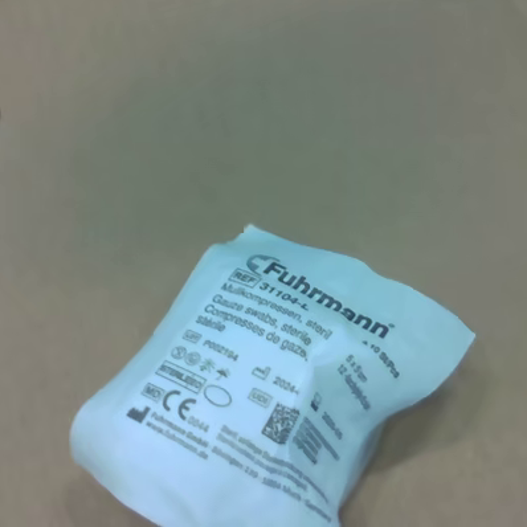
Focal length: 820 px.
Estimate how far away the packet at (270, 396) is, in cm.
19.9
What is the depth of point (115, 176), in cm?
25.8
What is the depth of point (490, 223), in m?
0.26
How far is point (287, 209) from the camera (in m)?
0.25
